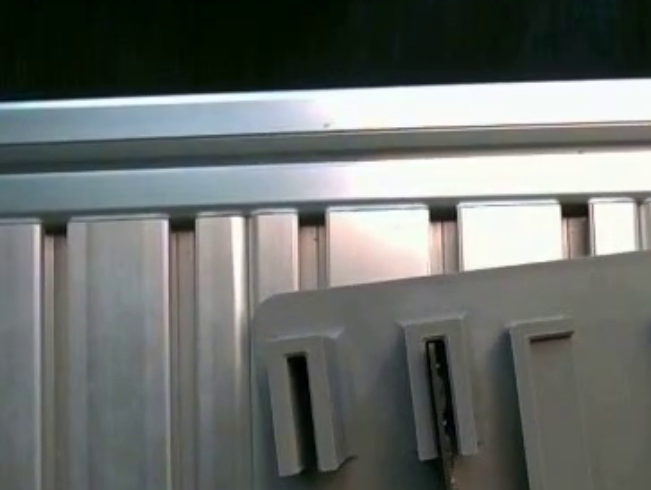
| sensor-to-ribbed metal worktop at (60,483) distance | 21.3 centimeters |
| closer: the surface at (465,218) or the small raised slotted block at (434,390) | the small raised slotted block at (434,390) |
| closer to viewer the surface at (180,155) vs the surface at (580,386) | the surface at (580,386) |
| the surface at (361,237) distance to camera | 21.5 centimeters |
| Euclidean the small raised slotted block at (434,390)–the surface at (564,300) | 5.2 centimeters |
